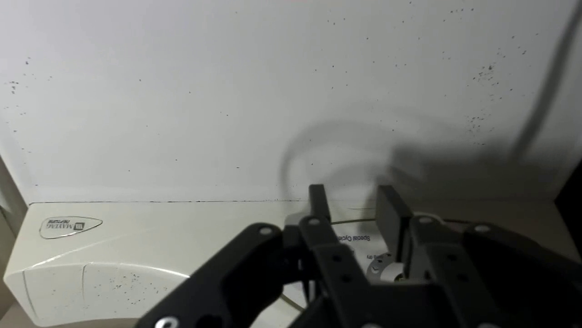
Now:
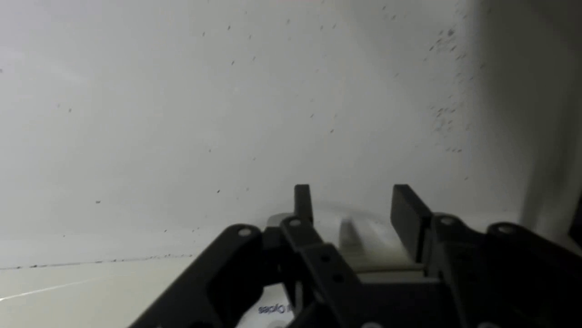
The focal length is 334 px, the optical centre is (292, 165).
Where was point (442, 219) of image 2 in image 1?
on the gripper
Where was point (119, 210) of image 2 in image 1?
[250, 175]
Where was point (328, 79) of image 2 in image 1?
[395, 99]
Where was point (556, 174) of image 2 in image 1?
[553, 161]
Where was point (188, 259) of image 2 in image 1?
[289, 205]
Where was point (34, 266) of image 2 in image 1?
[199, 204]
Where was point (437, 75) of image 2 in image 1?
[475, 96]
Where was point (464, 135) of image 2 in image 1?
[487, 135]
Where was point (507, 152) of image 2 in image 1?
[518, 146]
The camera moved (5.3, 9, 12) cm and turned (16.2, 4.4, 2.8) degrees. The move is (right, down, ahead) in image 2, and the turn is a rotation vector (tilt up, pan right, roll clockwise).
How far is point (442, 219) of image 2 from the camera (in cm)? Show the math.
Match in image 1: it moves with the camera, so can't triangulate
Depth: about 12.9 cm
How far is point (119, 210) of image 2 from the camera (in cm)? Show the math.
Match in image 1: (250, 175)
Lens distortion: small
With the camera's turn undone = (250, 175) rotated by (-16.2, -4.4, -2.8) degrees = (224, 277)
Disparity in x = 224 - 119 = 105 px
Pixels from centre = 224 - 292 = -68 px
Depth = (focal length * move right - pixels from centre * move ahead) / disparity = (334 * 5.3 - (-68) * 12) / 105 = (1770.2 - (-816)) / 105 = 2586.2 / 105 = 24.6 cm
